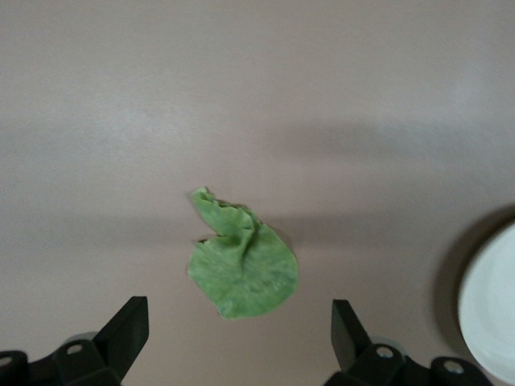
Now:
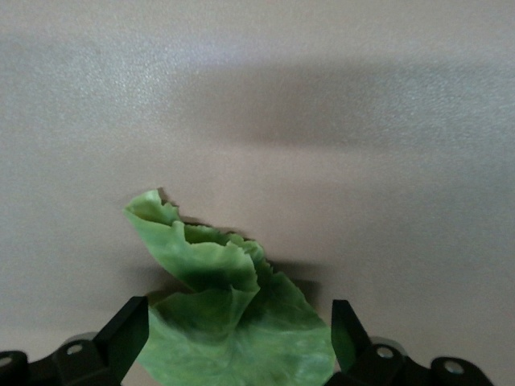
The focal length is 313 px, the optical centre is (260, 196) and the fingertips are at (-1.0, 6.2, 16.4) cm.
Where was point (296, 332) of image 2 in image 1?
[276, 256]
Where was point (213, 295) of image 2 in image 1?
[233, 236]
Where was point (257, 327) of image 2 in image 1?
[255, 255]
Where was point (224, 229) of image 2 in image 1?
[237, 204]
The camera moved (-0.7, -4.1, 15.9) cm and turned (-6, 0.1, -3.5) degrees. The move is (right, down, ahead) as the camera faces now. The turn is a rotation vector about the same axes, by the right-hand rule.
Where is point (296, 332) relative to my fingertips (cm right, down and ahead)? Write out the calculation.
Same point in image 1: (276, 256)
Lens distortion: small
Without the rotation = (276, 256) rotated by (6, -0.1, 3.5) degrees = (273, 223)
Shift in y = 223 - 332 = -109 px
Pixels from centre = 223 - 196 = 27 px
Depth = (focal length · move down - pixels from centre · move ahead) / shift = (313 · (-4.1) - 27 · 15.9) / (-109) = (-1283.3 - 429.3) / (-109) = -1712.6 / (-109) = 15.7 cm
Right of the camera = (x - centre x) · depth / focal length = (296 - 260) · 15.7 / 313 = 1.8 cm
Down from the camera = (y - centre y) · depth / focal length = (332 - 196) · 15.7 / 313 = 6.8 cm
Offset = (right, down, depth) - fingertips = (1.8, 6.8, 15.7) - (-1.0, 6.2, 16.4) = (2.8, 0.6, -0.7) cm
If I closed now, would that point be between the fingertips? maybe
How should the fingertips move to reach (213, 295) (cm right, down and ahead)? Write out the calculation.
Same point in image 1: (233, 236)
Lens distortion: small
Without the rotation = (233, 236) rotated by (6, -0.1, 3.5) degrees = (231, 201)
Shift in y = 201 - 295 = -94 px
Pixels from centre = 201 - 196 = 5 px
Depth = (focal length · move down - pixels from centre · move ahead) / shift = (313 · (-4.1) - 5 · 15.9) / (-94) = (-1283.3 - 79.5) / (-94) = -1362.8 / (-94) = 14.5 cm
Right of the camera = (x - centre x) · depth / focal length = (213 - 260) · 14.5 / 313 = -2.2 cm
Down from the camera = (y - centre y) · depth / focal length = (295 - 196) · 14.5 / 313 = 4.6 cm
Offset = (right, down, depth) - fingertips = (-2.2, 4.6, 14.5) - (-1.0, 6.2, 16.4) = (-1.2, -1.6, -1.9) cm
If I closed now, would that point be between the fingertips? maybe
